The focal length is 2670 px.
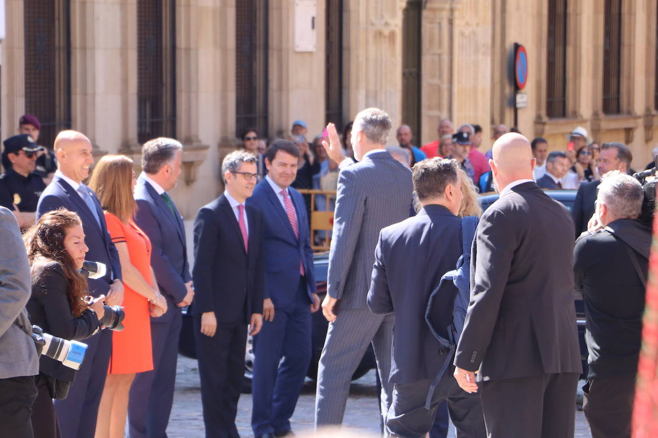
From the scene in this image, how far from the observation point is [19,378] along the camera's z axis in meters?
11.7

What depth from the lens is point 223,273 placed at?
16.9 meters

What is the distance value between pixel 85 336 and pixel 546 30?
3724cm

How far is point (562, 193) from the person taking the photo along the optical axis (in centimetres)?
2173

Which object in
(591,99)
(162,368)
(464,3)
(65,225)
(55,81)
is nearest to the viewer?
(65,225)

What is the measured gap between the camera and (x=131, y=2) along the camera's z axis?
32.4m

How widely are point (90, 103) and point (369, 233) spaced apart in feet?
55.1

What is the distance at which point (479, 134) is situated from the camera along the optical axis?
36.1m

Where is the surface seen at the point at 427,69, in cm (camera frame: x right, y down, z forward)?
(165, -250, 4465)

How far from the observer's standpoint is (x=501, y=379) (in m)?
11.8

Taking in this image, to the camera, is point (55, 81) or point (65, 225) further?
point (55, 81)

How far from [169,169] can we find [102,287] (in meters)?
1.89

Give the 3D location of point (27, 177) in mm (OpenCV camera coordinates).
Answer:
(-2354, -324, 20847)

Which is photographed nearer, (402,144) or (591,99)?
(402,144)

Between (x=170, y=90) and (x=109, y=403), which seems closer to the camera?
(x=109, y=403)

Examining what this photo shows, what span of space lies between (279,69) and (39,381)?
79.3 feet

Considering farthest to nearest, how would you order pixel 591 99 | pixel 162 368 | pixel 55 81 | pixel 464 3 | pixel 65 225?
1. pixel 591 99
2. pixel 464 3
3. pixel 55 81
4. pixel 162 368
5. pixel 65 225

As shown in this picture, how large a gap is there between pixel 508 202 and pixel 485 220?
129 millimetres

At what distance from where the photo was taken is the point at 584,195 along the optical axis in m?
19.9

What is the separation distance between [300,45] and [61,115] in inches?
233

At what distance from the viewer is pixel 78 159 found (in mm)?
14806

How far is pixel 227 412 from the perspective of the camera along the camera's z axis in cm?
1675

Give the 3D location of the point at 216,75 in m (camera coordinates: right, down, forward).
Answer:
(-1.48, -1.89, 34.97)
